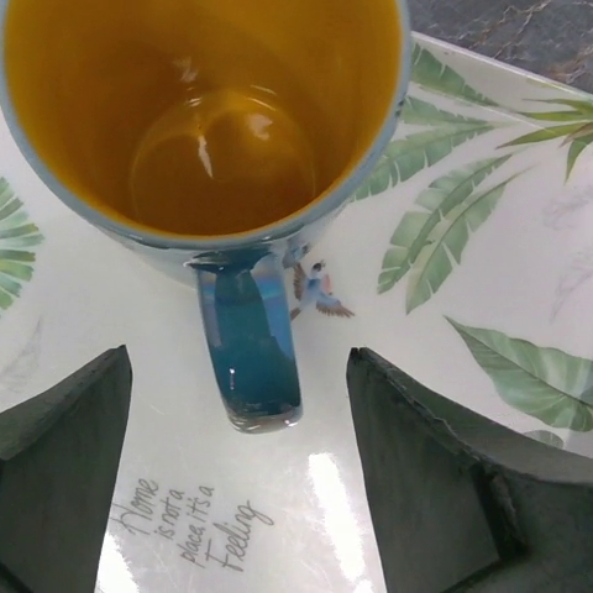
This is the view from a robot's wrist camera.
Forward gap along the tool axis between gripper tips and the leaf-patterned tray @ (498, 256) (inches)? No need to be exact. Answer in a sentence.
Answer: The axial distance from the jaws to the leaf-patterned tray @ (498, 256) is 3in.
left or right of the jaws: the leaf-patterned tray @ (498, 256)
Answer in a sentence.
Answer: To center on the leaf-patterned tray @ (498, 256), the arm must translate right.
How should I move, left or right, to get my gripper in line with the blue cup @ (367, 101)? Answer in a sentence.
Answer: Compared with the jaws, the blue cup @ (367, 101) is off to the right.
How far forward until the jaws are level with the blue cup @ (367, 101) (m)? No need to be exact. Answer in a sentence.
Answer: Looking down the gripper's axis, the fingertips are behind the blue cup @ (367, 101) by 0.04m.
